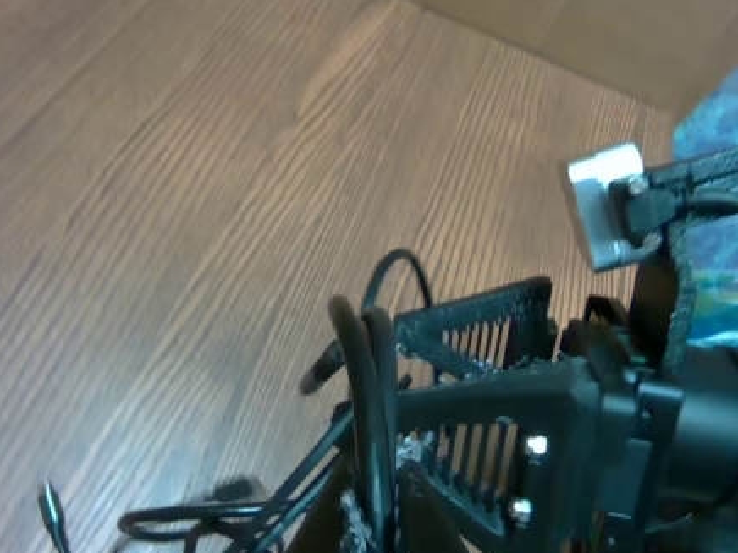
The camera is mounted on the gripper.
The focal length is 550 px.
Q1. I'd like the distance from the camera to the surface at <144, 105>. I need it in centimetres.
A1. 54.6 cm.

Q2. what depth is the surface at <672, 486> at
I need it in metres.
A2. 0.181 m.

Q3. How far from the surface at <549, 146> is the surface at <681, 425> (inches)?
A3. 20.2 in.

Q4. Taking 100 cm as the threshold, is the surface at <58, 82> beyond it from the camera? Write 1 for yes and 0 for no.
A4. 0

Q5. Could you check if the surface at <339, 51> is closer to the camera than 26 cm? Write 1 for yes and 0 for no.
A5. 0

